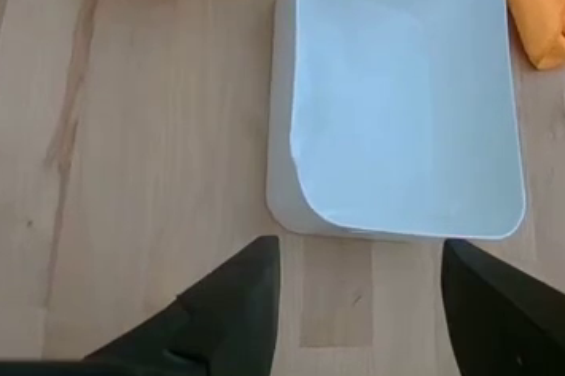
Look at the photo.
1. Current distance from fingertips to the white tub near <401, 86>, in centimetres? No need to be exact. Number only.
29
